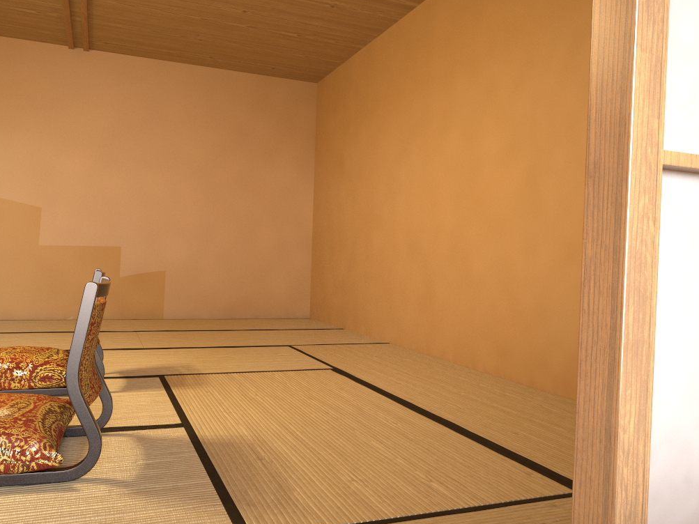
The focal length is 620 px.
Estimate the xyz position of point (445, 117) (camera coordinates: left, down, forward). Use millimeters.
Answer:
(-638, -959, 4119)

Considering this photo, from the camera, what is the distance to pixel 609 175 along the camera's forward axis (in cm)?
42

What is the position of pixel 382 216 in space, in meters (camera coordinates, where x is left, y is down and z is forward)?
(-0.27, -0.37, 4.97)

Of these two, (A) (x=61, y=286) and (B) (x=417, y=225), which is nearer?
(B) (x=417, y=225)

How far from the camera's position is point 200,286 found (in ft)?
20.2

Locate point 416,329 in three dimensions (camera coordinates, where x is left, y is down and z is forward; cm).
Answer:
(-48, 48, 440)

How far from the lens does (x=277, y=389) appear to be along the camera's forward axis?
9.70 ft

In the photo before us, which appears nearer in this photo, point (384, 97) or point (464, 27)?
point (464, 27)

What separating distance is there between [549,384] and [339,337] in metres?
2.22

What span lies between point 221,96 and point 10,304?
2.77 m

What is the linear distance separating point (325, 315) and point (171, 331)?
1.63 m

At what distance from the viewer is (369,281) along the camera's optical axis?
5.17 m

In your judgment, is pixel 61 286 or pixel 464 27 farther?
pixel 61 286

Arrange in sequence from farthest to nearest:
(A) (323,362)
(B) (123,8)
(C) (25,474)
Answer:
(B) (123,8) > (A) (323,362) > (C) (25,474)

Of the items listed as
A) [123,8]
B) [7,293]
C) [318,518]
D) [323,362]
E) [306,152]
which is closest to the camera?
[318,518]

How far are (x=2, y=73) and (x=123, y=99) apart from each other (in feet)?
3.30

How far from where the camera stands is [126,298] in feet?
19.3

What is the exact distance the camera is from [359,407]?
104 inches

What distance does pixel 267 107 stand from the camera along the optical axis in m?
6.39

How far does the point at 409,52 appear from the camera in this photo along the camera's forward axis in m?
4.63

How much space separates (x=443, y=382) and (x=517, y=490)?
1555 millimetres

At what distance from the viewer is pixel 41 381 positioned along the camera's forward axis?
2.62 metres

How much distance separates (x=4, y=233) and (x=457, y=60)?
13.7ft
